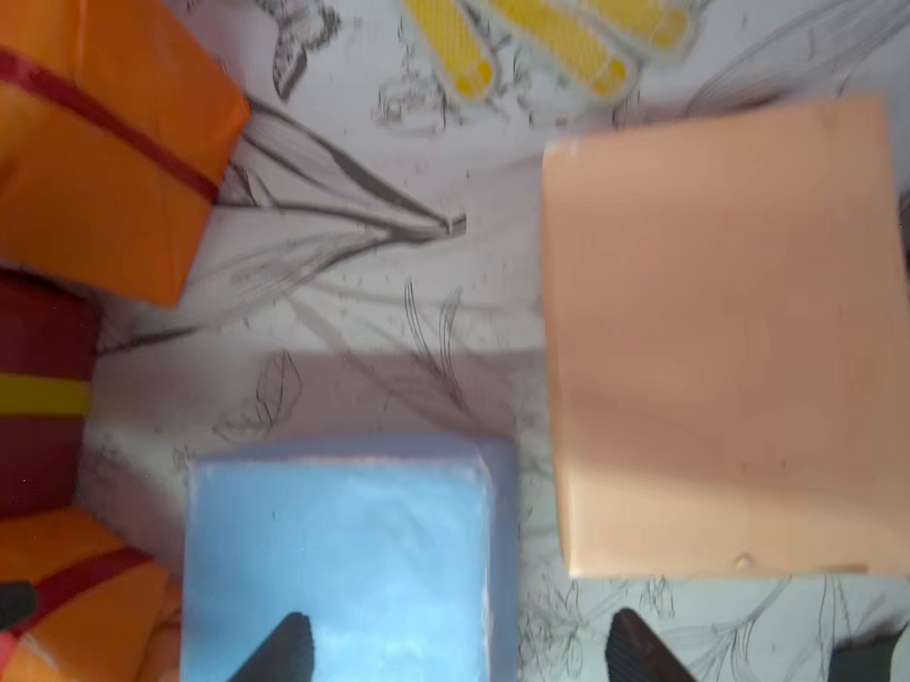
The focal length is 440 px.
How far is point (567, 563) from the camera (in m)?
0.176
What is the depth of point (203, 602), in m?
0.182
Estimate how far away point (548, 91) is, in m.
0.253
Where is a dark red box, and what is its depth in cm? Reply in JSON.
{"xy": [2, 438], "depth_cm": 24.2}
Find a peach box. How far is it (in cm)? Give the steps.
Pixel: (734, 342)
Edge pixels: (697, 119), (755, 577)
Apparent span = sqrt((755 - 697)^2 + (577 - 119)^2) = 462 px
Physical span: about 16.5 cm
Depth = focal length * physical span / apparent span = 440 * 16.5 / 462 = 15.7 cm
